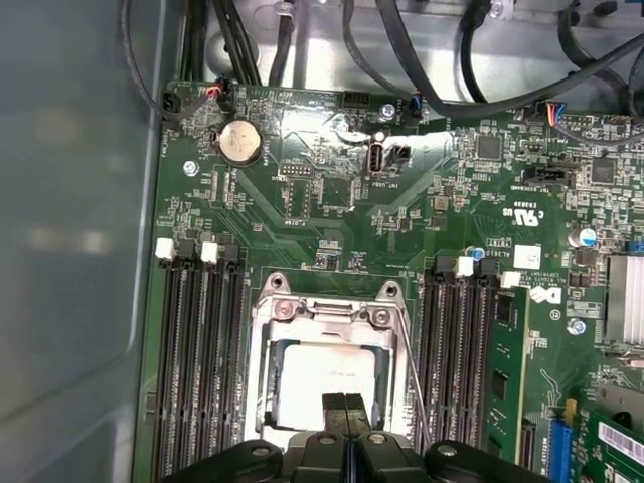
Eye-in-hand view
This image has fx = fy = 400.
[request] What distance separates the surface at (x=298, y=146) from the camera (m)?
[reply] 0.196 m
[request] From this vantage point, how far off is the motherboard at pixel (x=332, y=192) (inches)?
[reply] 7.7 in
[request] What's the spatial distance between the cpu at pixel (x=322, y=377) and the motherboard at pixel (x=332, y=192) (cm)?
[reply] 8.8 cm
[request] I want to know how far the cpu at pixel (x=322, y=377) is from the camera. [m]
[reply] 0.184 m
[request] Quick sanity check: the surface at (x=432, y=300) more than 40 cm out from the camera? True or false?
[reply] false
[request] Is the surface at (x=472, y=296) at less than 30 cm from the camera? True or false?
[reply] true
